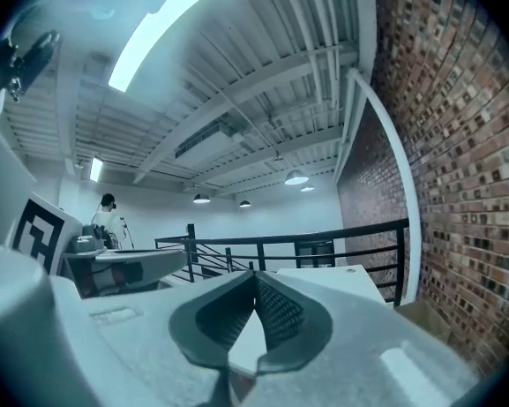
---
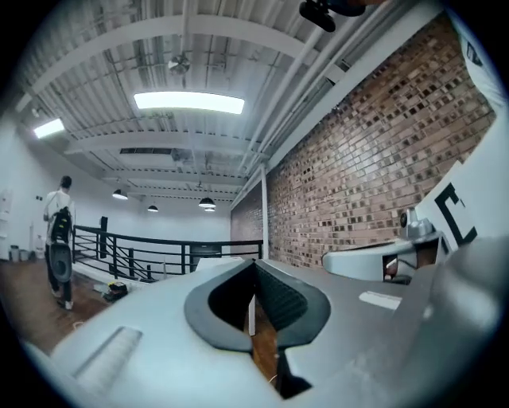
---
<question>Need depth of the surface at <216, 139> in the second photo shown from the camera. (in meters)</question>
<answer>2.1 meters</answer>
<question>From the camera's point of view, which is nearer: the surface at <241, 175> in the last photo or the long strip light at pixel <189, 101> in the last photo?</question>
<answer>The long strip light at pixel <189, 101> in the last photo</answer>
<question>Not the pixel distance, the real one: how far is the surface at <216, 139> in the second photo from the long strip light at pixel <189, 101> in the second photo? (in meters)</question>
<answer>1.3 meters</answer>
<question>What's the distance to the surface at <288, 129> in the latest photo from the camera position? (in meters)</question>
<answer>2.0 meters</answer>
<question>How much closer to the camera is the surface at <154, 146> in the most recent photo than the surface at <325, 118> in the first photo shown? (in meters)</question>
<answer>0.5 meters</answer>
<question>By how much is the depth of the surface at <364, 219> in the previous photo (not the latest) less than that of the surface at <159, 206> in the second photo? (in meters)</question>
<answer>2.6 meters</answer>
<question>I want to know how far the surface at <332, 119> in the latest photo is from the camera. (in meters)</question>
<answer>1.0 meters</answer>
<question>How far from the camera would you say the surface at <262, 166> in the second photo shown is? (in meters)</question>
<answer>2.4 meters</answer>
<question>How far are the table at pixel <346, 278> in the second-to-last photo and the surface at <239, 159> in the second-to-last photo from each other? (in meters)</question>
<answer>3.6 meters</answer>
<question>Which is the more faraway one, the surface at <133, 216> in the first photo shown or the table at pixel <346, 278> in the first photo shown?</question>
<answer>The surface at <133, 216> in the first photo shown</answer>
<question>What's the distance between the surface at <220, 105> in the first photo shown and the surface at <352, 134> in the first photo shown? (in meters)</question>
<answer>2.3 meters</answer>
